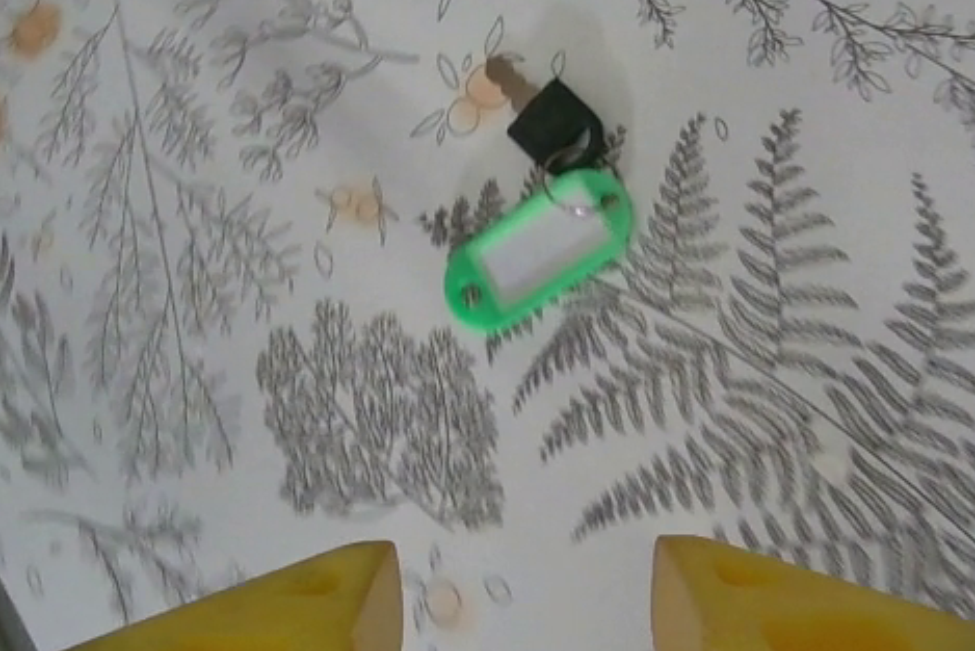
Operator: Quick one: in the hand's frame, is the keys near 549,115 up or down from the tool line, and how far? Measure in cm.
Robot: It's 2.4 centimeters up in the gripper's frame.
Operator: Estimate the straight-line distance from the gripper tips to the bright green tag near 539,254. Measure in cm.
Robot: It measures 9.7 centimeters.
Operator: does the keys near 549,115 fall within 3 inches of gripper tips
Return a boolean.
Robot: False
